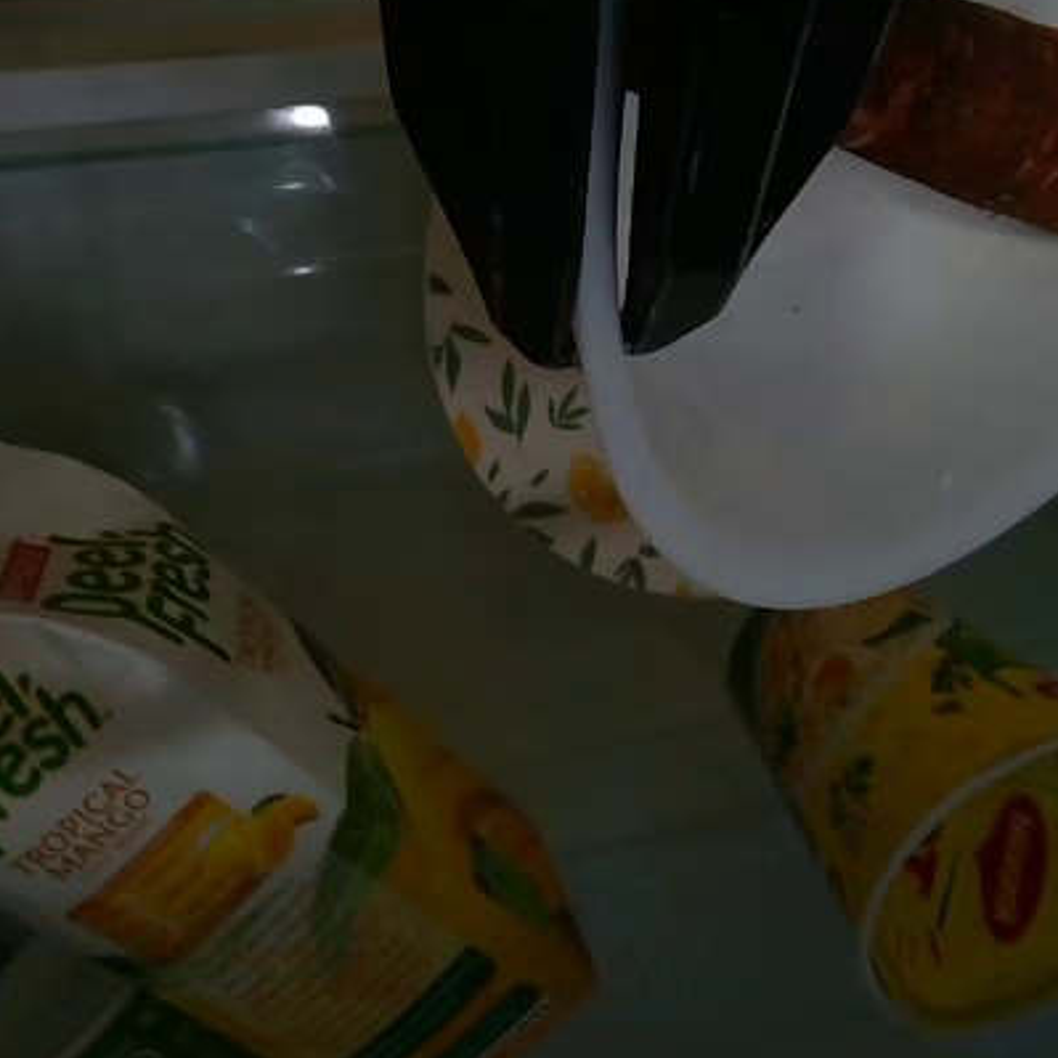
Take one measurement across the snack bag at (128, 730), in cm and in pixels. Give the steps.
Actual size ≈ 5.7 cm
Edges: (25, 917), (219, 566)
Size in the image = √((219 - 25)² + (917 - 566)²) = 401 px
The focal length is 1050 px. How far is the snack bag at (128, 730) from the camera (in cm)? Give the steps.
Distance from the camera = focal length × actual size / size in the image = 1050 × 5.7 / 401 = 14.9 cm
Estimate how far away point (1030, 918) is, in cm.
18.6
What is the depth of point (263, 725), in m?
0.153
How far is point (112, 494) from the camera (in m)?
0.171
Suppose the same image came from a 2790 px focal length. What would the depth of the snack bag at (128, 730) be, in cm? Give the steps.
Distance from the camera = focal length × actual size / size in the image = 2790 × 5.7 / 401 = 39.7 cm
